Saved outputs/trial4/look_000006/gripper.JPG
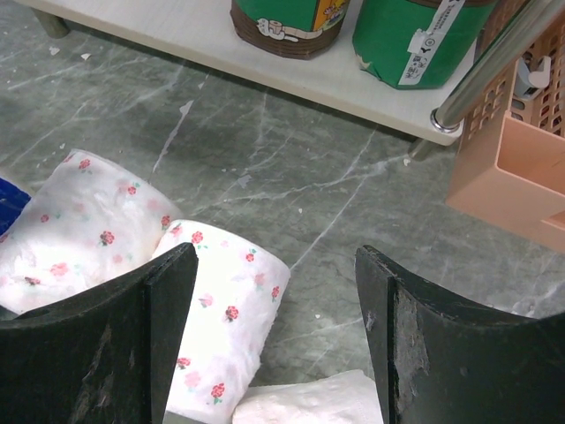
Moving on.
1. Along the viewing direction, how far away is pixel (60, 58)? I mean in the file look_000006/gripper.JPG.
407 mm.
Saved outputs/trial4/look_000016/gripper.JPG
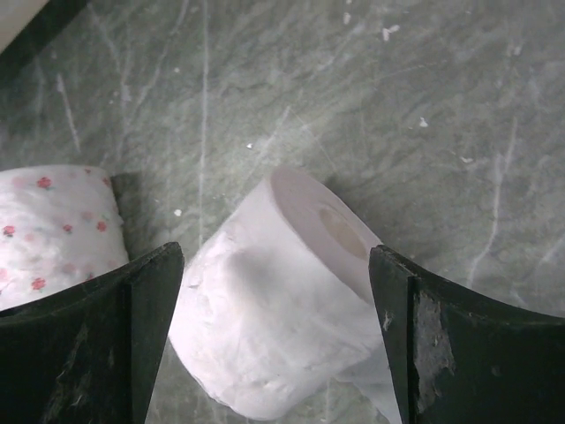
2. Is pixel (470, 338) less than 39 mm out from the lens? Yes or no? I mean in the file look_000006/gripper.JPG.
No.
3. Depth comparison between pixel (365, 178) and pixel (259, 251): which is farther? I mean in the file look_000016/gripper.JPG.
Pixel (365, 178).
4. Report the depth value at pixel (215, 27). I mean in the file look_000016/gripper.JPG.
296 mm.
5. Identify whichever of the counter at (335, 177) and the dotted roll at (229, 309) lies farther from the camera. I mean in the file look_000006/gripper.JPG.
The counter.
